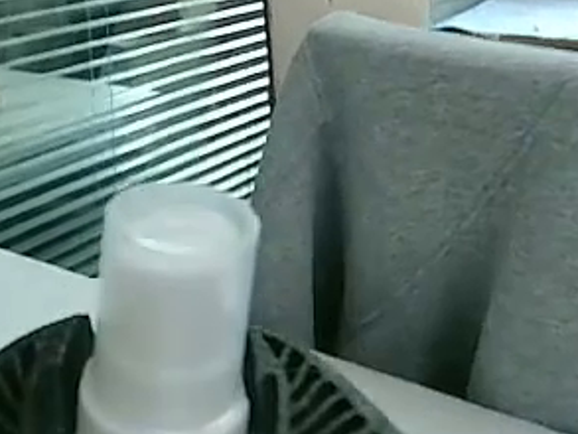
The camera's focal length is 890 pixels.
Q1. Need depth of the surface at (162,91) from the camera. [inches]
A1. about 49.6 inches

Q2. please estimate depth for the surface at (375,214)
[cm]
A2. about 56.9 centimetres

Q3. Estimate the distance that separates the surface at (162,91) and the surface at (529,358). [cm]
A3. about 84.8 centimetres

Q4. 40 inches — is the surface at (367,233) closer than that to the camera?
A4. yes

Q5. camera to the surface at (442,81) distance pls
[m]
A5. about 0.515 metres

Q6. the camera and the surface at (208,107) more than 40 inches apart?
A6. yes

